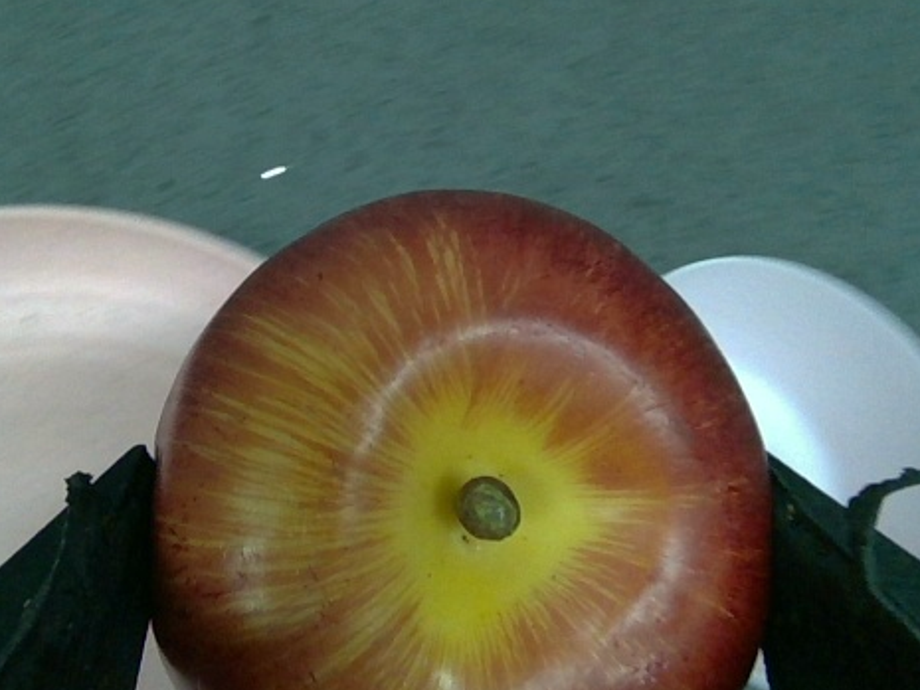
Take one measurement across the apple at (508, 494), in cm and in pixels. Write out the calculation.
Real span ~ 6.9 cm
Edge pixels: (155, 494), (770, 494)
Apparent span = 770 - 155 = 615 px
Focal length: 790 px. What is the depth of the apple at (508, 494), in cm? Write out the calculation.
Depth = focal length * real span / apparent span = 790 * 6.9 / 615 = 8.9 cm
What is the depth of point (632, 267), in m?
0.091
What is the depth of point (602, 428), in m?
0.083
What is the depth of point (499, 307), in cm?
8.5
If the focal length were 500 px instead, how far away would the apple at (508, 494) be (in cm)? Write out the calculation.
Depth = focal length * real span / apparent span = 500 * 6.9 / 615 = 5.6 cm
